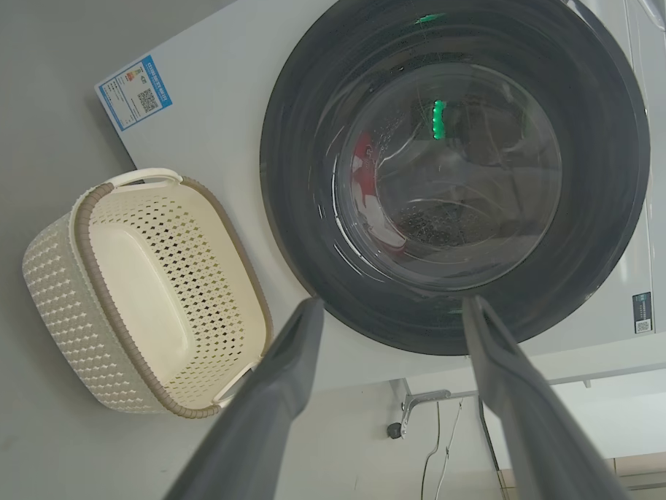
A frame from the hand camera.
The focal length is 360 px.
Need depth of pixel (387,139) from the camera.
0.423 meters.
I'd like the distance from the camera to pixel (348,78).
0.372 meters.
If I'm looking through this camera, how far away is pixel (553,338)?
0.453 meters.
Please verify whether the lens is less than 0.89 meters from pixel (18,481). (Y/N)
Y.
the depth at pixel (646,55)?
0.332 meters.
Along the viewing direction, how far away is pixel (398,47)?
0.353 meters.
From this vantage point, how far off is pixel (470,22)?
0.330 meters.
